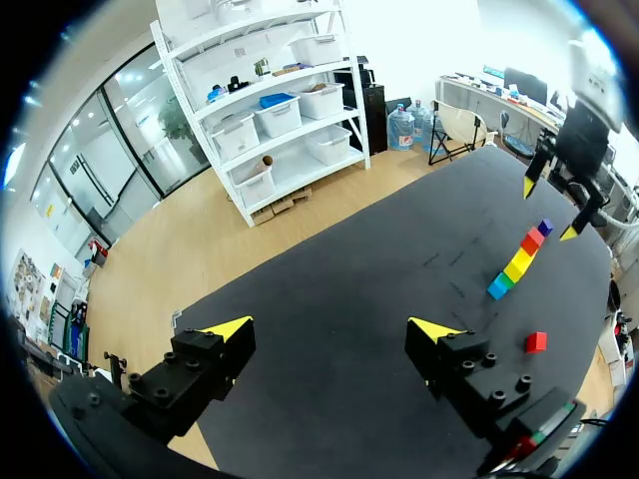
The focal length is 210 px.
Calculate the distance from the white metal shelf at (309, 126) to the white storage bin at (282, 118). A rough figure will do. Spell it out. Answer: Two hundred four millimetres
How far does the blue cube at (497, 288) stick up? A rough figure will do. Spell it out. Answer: Thirty-four millimetres
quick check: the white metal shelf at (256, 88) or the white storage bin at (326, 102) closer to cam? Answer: The white metal shelf
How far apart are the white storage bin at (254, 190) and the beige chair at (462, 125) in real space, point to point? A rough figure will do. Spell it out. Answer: One thousand six hundred forty millimetres
